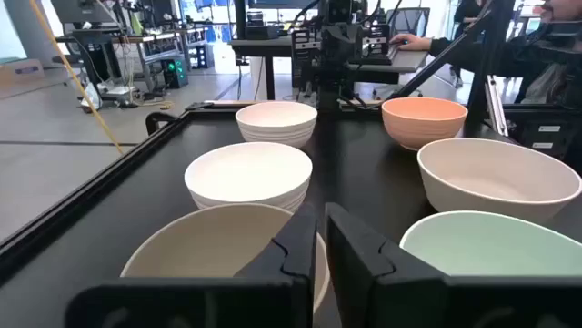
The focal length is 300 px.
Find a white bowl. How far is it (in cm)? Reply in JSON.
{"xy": [251, 172], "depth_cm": 41.4}
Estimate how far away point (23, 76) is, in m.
5.213
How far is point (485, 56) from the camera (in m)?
0.670
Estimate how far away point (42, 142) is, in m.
3.029
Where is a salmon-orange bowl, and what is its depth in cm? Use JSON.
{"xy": [421, 127], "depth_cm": 49.8}
